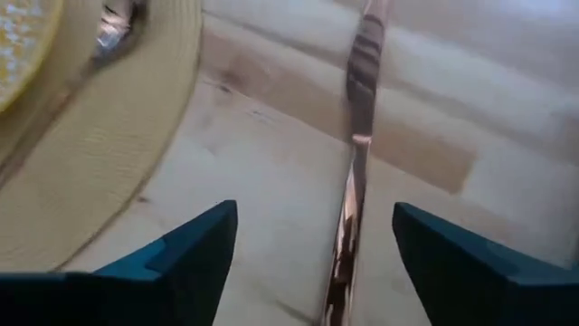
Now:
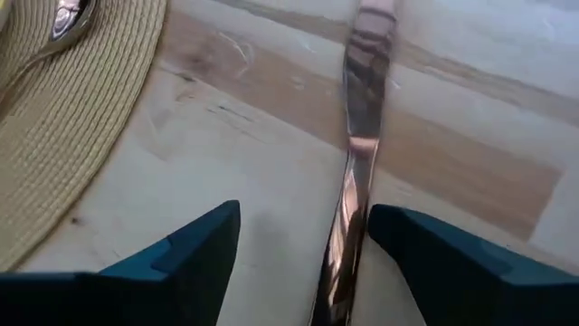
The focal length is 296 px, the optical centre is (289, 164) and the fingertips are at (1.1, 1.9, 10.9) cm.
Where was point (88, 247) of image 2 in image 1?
[156, 219]
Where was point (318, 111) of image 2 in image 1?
[327, 116]
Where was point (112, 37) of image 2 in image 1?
[158, 50]
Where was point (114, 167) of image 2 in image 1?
[171, 158]
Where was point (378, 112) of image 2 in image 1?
[369, 115]
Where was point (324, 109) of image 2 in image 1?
[331, 115]
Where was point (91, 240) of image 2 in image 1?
[158, 214]
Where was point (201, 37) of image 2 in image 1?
[232, 57]
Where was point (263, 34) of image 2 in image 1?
[284, 58]
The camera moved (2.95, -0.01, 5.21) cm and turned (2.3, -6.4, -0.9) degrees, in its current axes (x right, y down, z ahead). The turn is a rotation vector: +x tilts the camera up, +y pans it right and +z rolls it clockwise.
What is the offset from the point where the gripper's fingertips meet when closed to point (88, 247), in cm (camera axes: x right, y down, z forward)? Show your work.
Match in image 1: (156, 219)
Lens distortion: small
Corrected for the turn = (156, 219) rotated by (-2.3, 6.4, 0.9) degrees = (192, 227)
Disparity in x = 192 - 88 = 104 px
Pixels from centre = 192 - 289 = -97 px
Depth = (focal length * move right - pixels from centre * move ahead) / disparity = (296 * 2.95 - (-97) * 5.21) / 104 = (873.2 - (-505.37)) / 104 = 1378.57 / 104 = 13.3 cm
Right of the camera: about -9.2 cm
Down from the camera: about 3.8 cm
Offset = (right, down, depth) - fingertips = (-9.2, 3.8, 13.3) - (1.1, 1.9, 10.9) = (-10.3, 1.9, 2.4) cm
Would the fingertips close on that exact spot? no
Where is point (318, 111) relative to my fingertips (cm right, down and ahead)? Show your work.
Match in image 1: (327, 116)
Lens distortion: small
Corrected for the turn = (327, 116) rotated by (-2.3, 6.4, 0.9) degrees = (362, 128)
Disparity in x = 362 - 318 = 44 px
Pixels from centre = 362 - 289 = 73 px
Depth = (focal length * move right - pixels from centre * move ahead) / disparity = (296 * 2.95 - 73 * 5.21) / 44 = (873.2 - 380.33) / 44 = 492.87 / 44 = 11.2 cm
Right of the camera = (x - centre x) * depth / focal length = (318 - 289) * 11.2 / 296 = 1.1 cm
Down from the camera = (y - centre y) * depth / focal length = (111 - 164) * 11.2 / 296 = -2.0 cm
Offset = (right, down, depth) - fingertips = (1.1, -2.0, 11.2) - (1.1, 1.9, 10.9) = (0.0, -3.9, 0.3) cm
Would the fingertips close on that exact spot? no
